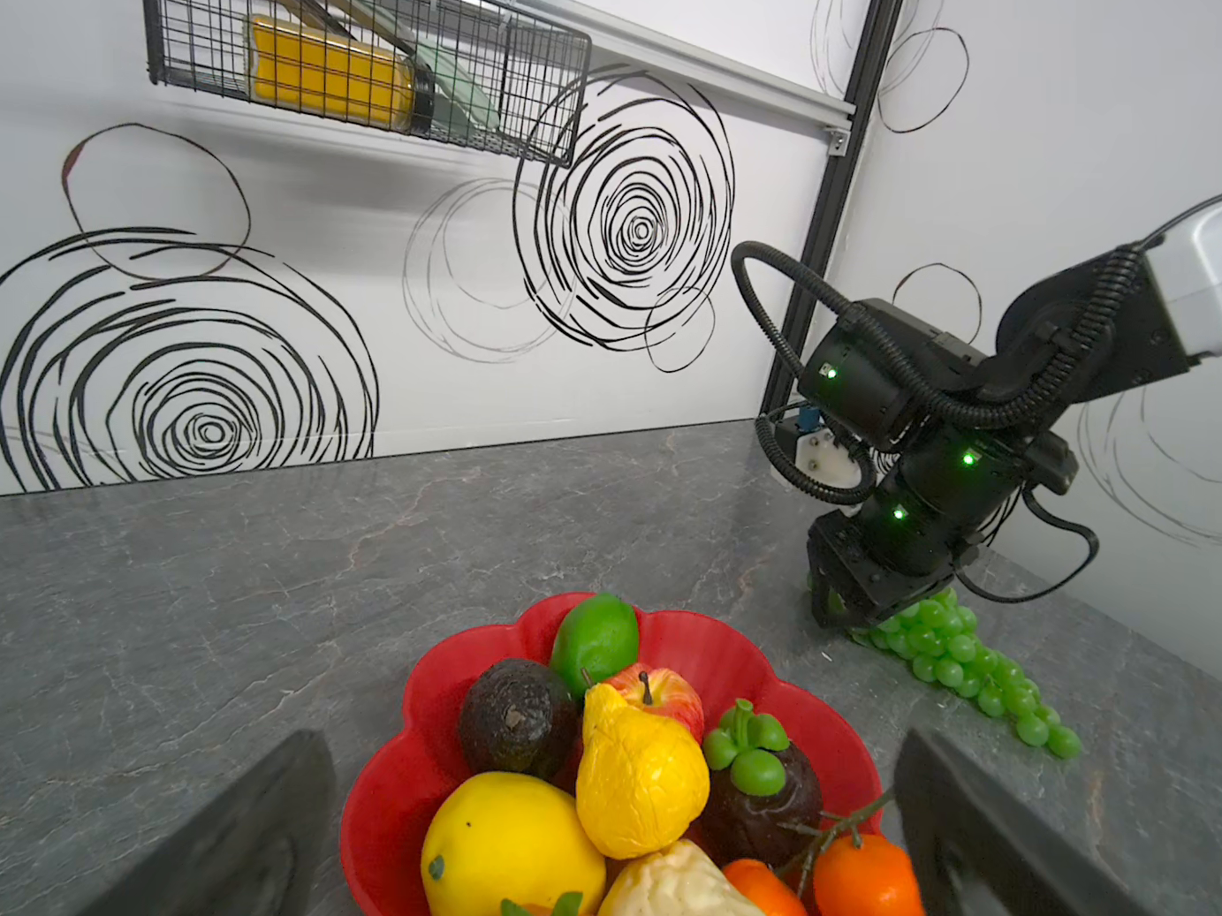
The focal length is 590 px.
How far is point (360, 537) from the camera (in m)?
0.49
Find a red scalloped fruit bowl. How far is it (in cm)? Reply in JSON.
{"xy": [419, 768], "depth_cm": 28.0}
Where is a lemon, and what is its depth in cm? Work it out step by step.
Position in the image: (507, 844)
Edge pixels: (421, 870), (583, 832)
Size in the image = √((583 - 421)² + (870 - 832)²) = 166 px
True size ≈ 6.1 cm
Depth = focal length · true size / size in the image = 590 · 6.1 / 166 = 21.7 cm
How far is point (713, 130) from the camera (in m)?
0.75
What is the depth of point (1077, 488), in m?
0.66
